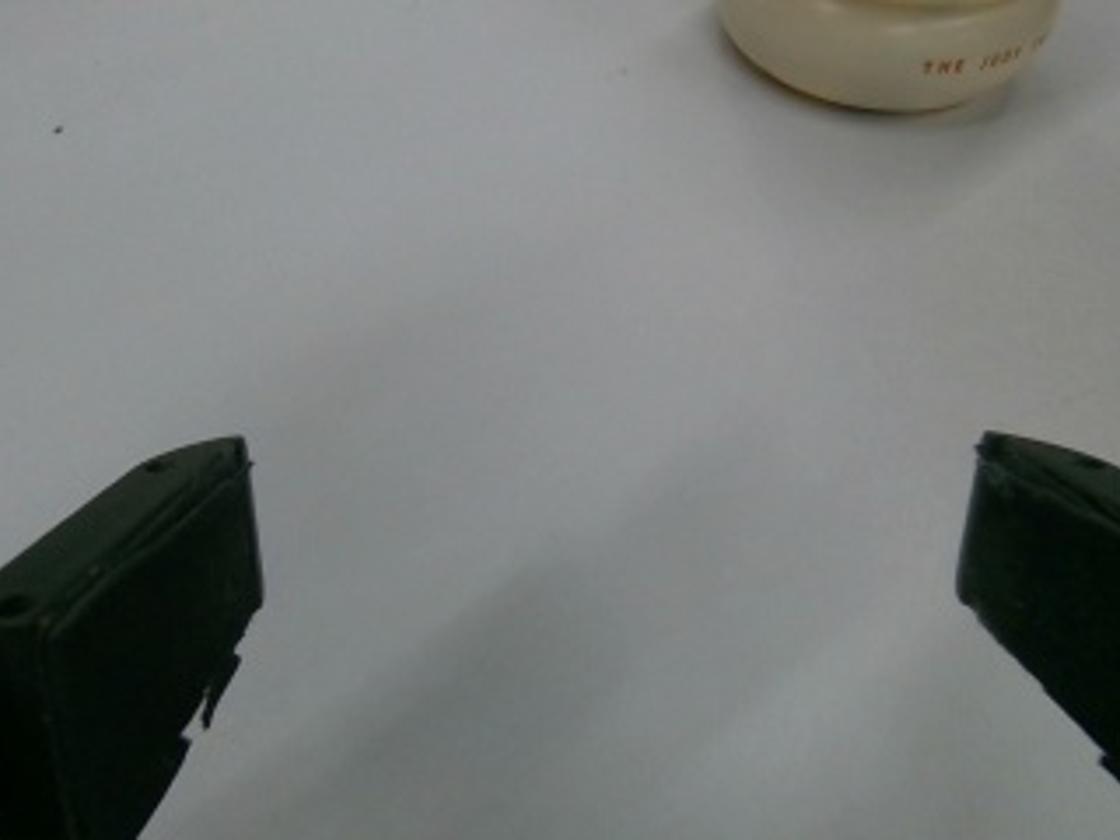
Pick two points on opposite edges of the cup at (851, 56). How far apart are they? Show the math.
Physical span ≈ 7.9 cm
Opposite edges: (747, 56), (1030, 56)
Span in the image = 1030 − 747 = 283 px
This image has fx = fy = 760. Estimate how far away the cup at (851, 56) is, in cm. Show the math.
Distance from the camera = focal length × physical span / span in the image = 760 × 7.9 / 283 = 21.2 cm
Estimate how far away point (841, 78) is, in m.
0.218
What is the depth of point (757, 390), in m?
0.176
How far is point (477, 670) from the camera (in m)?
0.142
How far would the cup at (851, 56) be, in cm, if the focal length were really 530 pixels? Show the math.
Distance from the camera = focal length × physical span / span in the image = 530 × 7.9 / 283 = 14.8 cm
